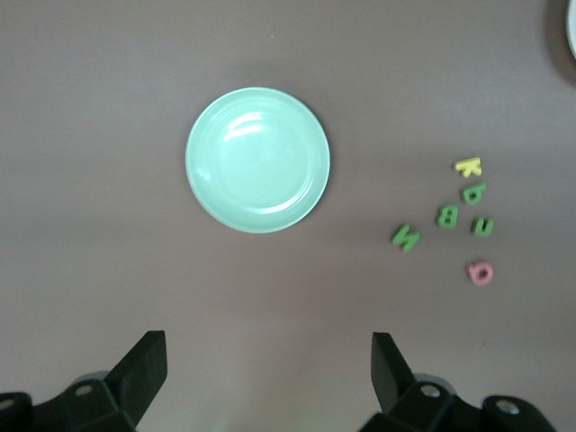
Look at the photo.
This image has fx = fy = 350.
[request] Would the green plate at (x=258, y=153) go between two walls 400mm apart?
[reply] Yes.
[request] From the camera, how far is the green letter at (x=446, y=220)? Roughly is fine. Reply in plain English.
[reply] From where the picture was taken, the green letter at (x=446, y=220) is about 515mm away.
